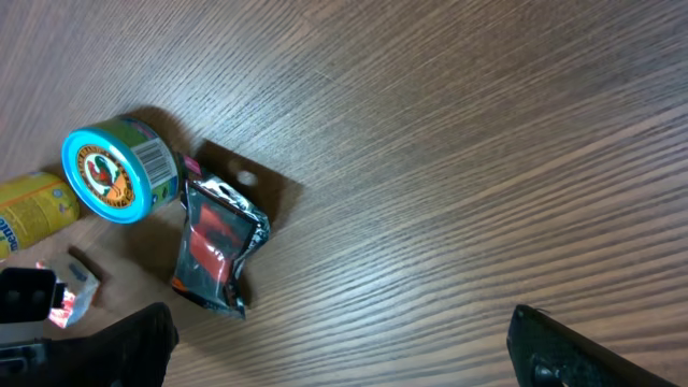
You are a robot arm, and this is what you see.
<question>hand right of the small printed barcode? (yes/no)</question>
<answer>Yes.</answer>
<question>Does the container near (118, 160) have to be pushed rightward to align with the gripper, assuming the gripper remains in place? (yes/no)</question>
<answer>Yes.</answer>
